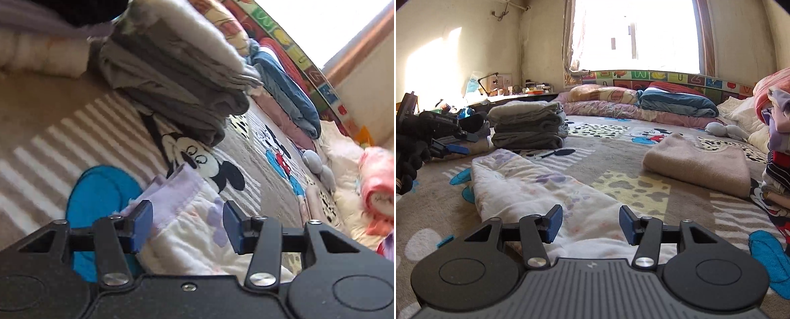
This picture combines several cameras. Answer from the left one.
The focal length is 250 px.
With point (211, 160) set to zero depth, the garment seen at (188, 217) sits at -18.9 centimeters.
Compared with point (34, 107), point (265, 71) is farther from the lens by 89.6 centimeters.
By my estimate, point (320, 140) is 126.3 centimeters from the camera.
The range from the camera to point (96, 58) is 28.3 centimeters.
